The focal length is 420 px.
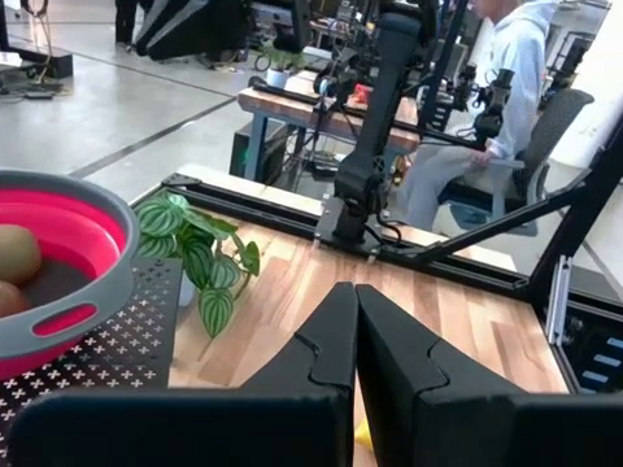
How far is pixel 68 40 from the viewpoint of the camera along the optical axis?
4.95 meters

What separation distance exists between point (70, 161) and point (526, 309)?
2.82 metres

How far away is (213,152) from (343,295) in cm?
340.4

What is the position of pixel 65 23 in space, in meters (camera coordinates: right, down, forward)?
(-3.117, -2.658, 5.324)

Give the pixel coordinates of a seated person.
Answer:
(528, 65)

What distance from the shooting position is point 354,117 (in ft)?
5.89

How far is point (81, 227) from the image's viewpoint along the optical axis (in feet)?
1.19

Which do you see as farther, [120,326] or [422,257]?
[422,257]

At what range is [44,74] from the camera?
12.292 ft

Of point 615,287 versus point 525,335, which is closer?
point 525,335

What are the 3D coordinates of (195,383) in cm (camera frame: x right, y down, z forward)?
(-13.1, 16.9, 47.1)

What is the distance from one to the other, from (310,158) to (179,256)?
2490 mm

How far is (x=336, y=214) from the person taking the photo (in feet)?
2.79

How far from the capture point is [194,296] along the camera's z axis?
552 mm

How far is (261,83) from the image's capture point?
6.244 feet

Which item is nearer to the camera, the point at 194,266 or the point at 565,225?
the point at 194,266

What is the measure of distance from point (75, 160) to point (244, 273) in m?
2.62

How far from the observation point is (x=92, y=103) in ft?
12.27
